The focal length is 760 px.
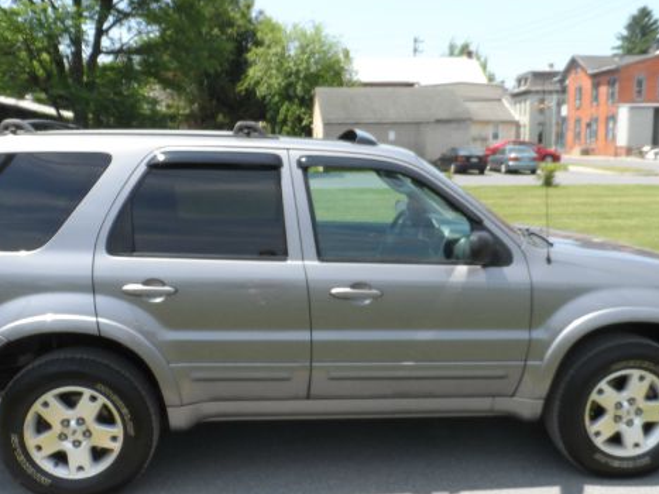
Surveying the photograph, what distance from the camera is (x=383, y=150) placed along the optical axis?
13.7 ft

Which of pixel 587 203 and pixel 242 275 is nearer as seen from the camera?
pixel 242 275

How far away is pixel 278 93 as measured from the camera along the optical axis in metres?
57.7

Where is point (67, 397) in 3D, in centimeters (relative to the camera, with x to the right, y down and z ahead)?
(-131, 75, 379)

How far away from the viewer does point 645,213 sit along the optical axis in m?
17.4

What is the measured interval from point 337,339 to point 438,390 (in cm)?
61

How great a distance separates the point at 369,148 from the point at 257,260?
2.93 feet

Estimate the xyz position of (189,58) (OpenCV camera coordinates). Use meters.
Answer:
(-6.29, -8.48, 34.25)

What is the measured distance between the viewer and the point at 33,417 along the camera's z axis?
374 cm

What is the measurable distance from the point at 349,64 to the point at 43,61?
34.7 meters

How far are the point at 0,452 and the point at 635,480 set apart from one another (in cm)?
329

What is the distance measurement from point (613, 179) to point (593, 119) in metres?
41.2

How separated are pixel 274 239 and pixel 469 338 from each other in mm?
1127

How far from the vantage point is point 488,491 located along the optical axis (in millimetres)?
3896

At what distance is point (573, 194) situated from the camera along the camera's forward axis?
79.8 ft

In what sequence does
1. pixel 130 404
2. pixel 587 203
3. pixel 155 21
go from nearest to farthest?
1. pixel 130 404
2. pixel 587 203
3. pixel 155 21

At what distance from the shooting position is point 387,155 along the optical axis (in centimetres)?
410

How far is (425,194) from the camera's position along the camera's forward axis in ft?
13.5

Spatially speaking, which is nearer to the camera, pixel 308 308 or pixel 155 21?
pixel 308 308

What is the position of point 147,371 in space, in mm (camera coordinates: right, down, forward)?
(-940, 646, 3907)

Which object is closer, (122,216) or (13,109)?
(122,216)

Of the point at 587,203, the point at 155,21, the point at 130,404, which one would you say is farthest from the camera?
the point at 155,21

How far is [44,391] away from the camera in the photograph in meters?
3.71
